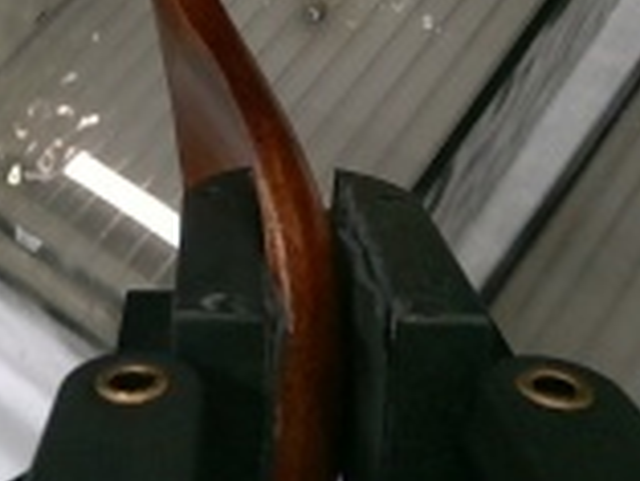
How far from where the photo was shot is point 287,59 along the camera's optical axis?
0.266m

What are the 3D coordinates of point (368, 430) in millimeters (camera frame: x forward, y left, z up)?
(79, -4, -16)

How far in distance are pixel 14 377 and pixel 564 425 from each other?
0.598ft

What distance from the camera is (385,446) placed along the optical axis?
0.251 ft

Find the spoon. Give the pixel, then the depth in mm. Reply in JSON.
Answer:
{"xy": [238, 124], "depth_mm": 99}

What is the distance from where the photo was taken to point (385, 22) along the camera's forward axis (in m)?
0.270

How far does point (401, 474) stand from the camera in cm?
7.7

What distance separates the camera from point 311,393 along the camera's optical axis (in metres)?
0.084

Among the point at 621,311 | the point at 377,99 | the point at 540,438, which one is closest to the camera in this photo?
the point at 540,438

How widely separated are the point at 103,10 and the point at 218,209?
8.20 inches

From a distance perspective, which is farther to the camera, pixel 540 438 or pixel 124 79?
pixel 124 79

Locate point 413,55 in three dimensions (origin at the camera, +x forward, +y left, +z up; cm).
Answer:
(26.4, -2.7, 5.5)

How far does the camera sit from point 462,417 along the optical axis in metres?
0.075

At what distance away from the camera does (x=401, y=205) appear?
9.3 cm

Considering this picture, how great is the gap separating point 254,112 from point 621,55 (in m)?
0.197

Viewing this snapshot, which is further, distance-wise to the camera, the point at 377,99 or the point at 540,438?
the point at 377,99

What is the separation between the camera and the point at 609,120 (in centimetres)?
25.6

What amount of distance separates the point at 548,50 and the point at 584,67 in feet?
0.199
